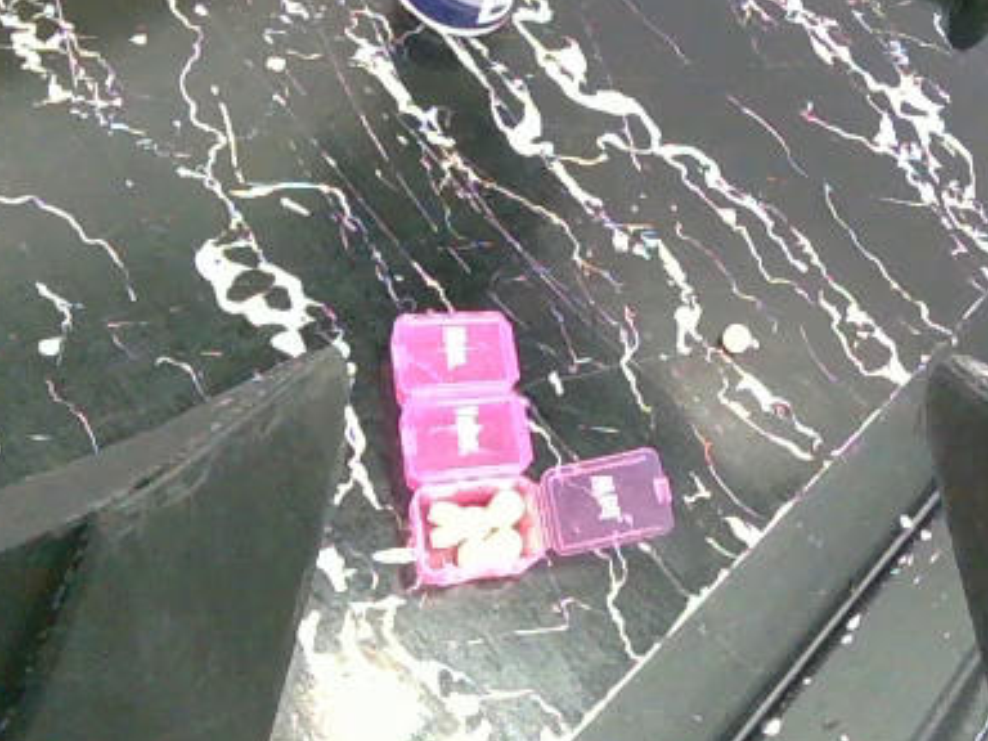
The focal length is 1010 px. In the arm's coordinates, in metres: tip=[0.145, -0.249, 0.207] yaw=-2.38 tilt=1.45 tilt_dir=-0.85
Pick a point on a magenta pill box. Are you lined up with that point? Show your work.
Magenta pill box: pixel (446, 353)
Going straight down, the gripper lands at: (410, 641)
Offset right in the image: about -0.004 m
Offset up in the image: about 0.085 m
Image right, in the arm's axes = (cos(yaw), sin(yaw)) = (cos(-2.38), sin(-2.38)) = (-0.724, -0.690)
Image up, in the arm's axes = (-sin(yaw), cos(yaw)) = (0.690, -0.724)
Move = offset right * image right + offset up * image up = -0.004 * (-0.724, -0.690) + 0.085 * (0.690, -0.724) = (0.062, -0.059) m
Goal = tip + move = (0.145, -0.249) + (0.062, -0.059) = (0.207, -0.308) m
Distance to move = sqrt(0.062^2 + (-0.059)^2) = 0.086 m
Lined up (within 0.02 m)? 0.086 >= 0.02, so no
